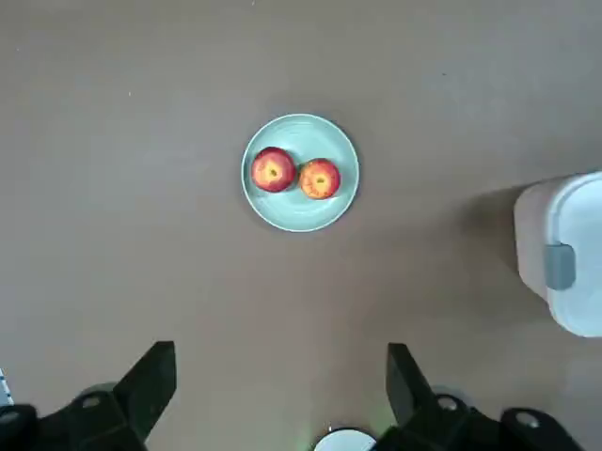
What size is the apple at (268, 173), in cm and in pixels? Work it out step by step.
Physical span ≈ 7.0 cm
Edges: (257, 185), (288, 154)
Span in the image = √((288 - 257)² + (185 - 154)²) = 44 px
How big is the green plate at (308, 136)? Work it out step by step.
Physical span ≈ 20.0 cm
Edges: (300, 114), (300, 231)
Span in the image = 231 - 114 = 117 px
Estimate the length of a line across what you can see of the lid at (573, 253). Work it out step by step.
Physical span ≈ 22.4 cm
Edges: (573, 178), (573, 332)
Span in the image = 332 - 178 = 154 px
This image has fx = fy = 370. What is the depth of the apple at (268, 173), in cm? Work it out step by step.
Depth = focal length · physical span / span in the image = 370 · 7.0 / 44 = 58.9 cm
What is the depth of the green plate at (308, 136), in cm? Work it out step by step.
Depth = focal length · physical span / span in the image = 370 · 20.0 / 117 = 63.2 cm
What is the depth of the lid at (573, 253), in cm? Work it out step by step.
Depth = focal length · physical span / span in the image = 370 · 22.4 / 154 = 53.8 cm
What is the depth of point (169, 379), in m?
0.14
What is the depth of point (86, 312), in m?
0.71
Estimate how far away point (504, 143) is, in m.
0.62
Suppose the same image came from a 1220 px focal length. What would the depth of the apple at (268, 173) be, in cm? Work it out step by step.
Depth = focal length · physical span / span in the image = 1220 · 7.0 / 44 = 194.1 cm
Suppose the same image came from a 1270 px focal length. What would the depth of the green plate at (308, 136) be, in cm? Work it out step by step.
Depth = focal length · physical span / span in the image = 1270 · 20.0 / 117 = 217.1 cm
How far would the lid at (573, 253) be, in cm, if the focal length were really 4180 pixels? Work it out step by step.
Depth = focal length · physical span / span in the image = 4180 · 22.4 / 154 = 608.0 cm
